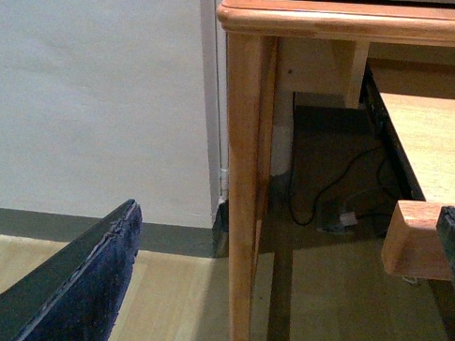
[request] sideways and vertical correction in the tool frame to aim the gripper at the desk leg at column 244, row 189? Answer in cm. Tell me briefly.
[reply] Move the gripper 2.3 cm left and 23.6 cm down.
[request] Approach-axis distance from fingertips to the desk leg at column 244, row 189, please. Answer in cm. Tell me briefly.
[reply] Approx. 31.6 cm.
